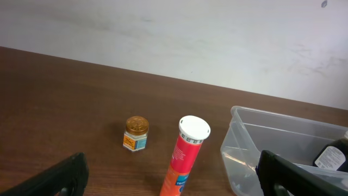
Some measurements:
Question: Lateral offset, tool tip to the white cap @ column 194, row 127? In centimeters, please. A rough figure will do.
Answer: Right by 2 cm

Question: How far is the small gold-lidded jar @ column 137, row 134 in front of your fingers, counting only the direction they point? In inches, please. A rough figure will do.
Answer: 7 in

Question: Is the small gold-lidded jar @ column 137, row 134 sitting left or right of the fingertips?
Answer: Left

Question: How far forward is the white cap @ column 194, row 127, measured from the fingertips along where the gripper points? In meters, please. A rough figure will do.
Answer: 0.08 m

